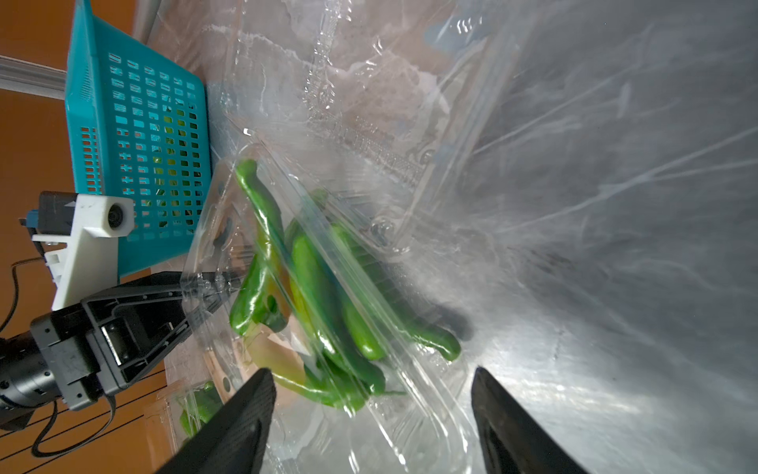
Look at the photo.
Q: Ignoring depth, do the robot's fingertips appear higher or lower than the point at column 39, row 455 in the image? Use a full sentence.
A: The robot's fingertips are higher in the image.
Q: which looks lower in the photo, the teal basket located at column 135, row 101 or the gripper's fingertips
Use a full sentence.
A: In the photo, the gripper's fingertips appear lower than the teal basket located at column 135, row 101.
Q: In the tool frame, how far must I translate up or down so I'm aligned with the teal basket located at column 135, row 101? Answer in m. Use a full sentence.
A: For the arm to point straight at the teal basket located at column 135, row 101, its up/down shift in the gripper's own frame is 0.078 meters up.
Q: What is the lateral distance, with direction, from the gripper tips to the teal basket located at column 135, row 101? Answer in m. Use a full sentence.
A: Relative to the jaws, the side-to-side position of the teal basket located at column 135, row 101 is 0.235 meters left.
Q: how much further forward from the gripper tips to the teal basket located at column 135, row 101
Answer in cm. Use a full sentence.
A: To be level with the teal basket located at column 135, row 101, the gripper must still advance 22.3 centimeters.
